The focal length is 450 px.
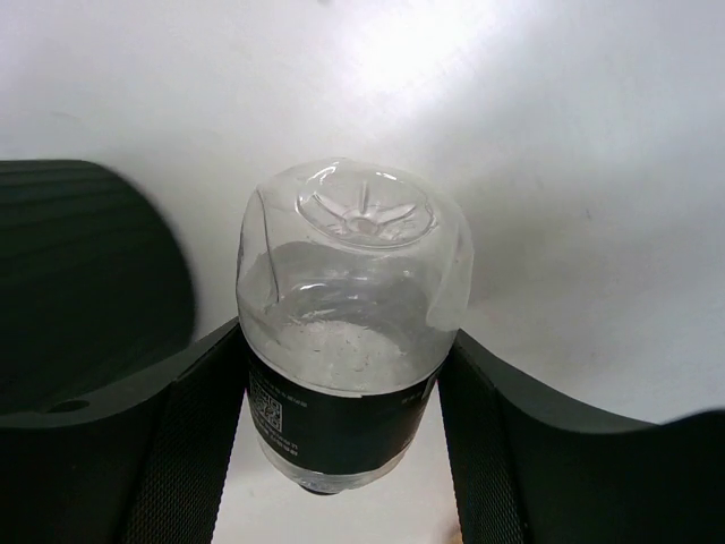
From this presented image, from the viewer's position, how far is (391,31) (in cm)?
22.1

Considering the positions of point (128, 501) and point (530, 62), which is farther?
point (530, 62)

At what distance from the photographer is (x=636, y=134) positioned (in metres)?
0.203

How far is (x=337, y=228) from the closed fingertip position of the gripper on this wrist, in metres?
0.036

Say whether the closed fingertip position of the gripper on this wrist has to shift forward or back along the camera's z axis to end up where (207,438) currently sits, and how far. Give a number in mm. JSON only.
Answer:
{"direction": "back", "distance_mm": 41}

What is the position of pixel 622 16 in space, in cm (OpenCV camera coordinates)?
(11.3, -11.4, 19.1)

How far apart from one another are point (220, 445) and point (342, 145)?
180 mm

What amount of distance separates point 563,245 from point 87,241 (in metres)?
0.262

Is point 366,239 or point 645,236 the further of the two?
point 645,236

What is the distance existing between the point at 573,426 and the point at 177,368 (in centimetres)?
8.0

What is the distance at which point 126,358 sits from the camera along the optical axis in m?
0.264

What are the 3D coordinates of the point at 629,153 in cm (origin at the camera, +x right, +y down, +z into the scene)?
(12.6, -5.9, 20.7)

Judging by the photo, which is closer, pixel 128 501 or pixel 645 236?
pixel 128 501

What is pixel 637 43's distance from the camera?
0.630 ft

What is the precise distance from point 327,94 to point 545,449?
22.4 cm

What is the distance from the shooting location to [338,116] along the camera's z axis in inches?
9.62

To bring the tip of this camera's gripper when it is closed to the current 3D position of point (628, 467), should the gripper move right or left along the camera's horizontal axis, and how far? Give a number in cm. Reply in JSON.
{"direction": "right", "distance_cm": 3.5}

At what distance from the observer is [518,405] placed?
0.260ft

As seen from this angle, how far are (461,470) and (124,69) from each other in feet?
0.990

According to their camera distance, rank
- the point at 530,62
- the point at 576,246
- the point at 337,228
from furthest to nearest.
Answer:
the point at 576,246 → the point at 530,62 → the point at 337,228

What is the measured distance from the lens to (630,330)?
0.766 feet

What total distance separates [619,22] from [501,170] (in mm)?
78

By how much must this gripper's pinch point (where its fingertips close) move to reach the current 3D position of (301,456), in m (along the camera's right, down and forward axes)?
(-0.013, 0.040, -0.008)

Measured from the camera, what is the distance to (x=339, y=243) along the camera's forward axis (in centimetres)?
15.7

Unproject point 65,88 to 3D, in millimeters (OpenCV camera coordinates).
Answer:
(-202, -129, 297)

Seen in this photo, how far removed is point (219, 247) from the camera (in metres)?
0.300

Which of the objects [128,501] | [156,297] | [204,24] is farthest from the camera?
[156,297]
